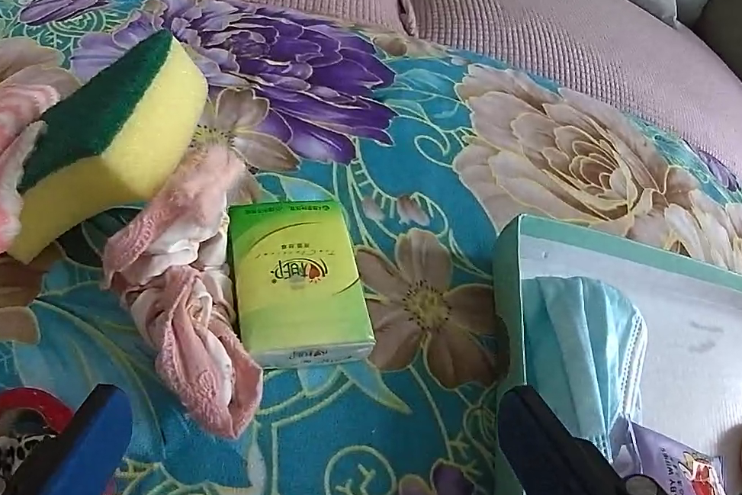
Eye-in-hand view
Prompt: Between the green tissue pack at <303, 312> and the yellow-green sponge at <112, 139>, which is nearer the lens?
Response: the yellow-green sponge

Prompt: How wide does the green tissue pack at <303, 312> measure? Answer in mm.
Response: 46 mm

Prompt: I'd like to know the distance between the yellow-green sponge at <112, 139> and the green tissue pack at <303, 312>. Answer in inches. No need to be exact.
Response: 3 in

